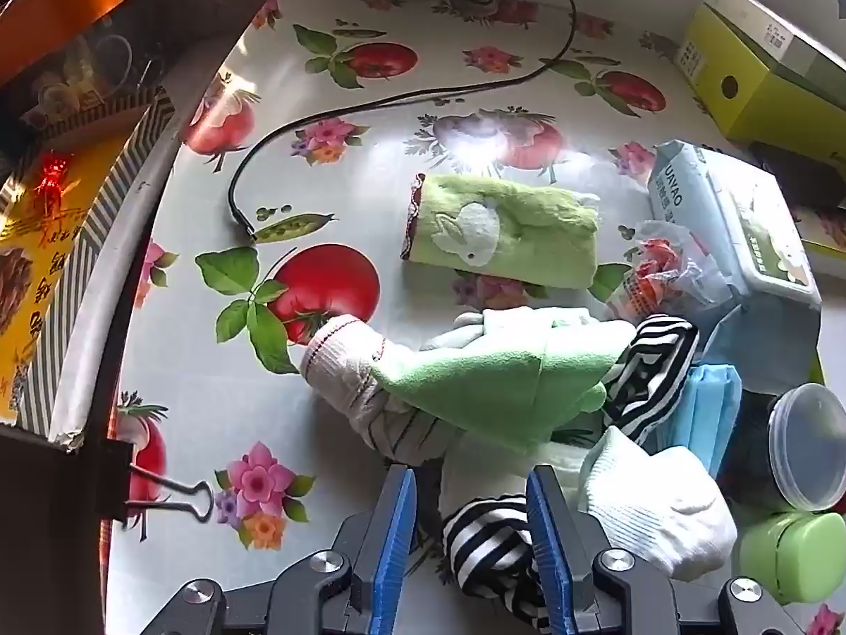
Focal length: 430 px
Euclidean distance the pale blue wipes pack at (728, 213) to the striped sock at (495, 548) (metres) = 0.224
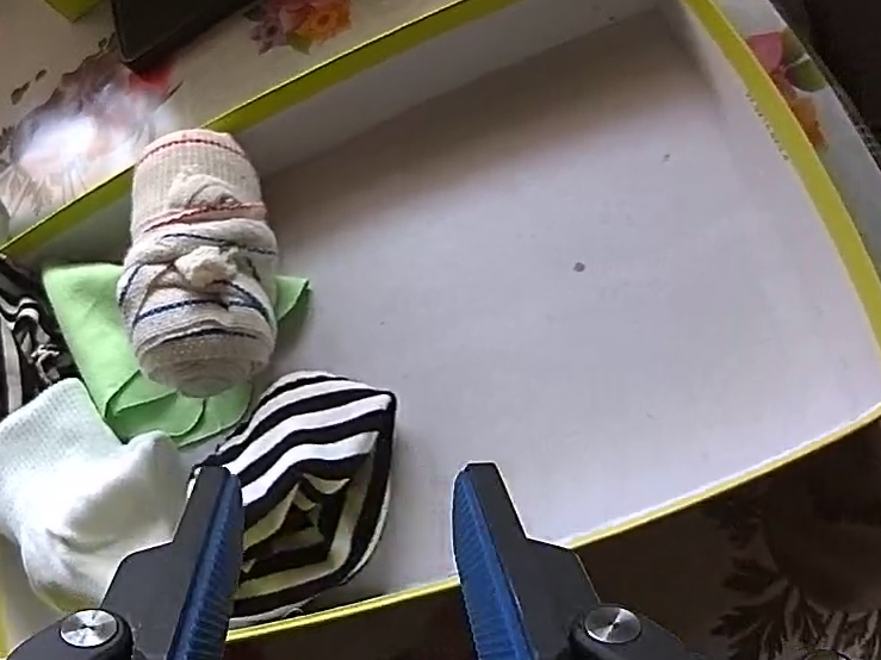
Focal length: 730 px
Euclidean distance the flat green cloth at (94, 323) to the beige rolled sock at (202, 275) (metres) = 0.068
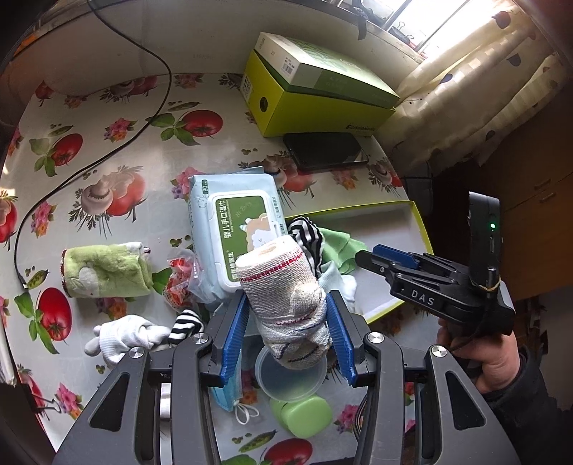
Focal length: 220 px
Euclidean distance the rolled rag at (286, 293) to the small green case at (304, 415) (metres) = 0.159
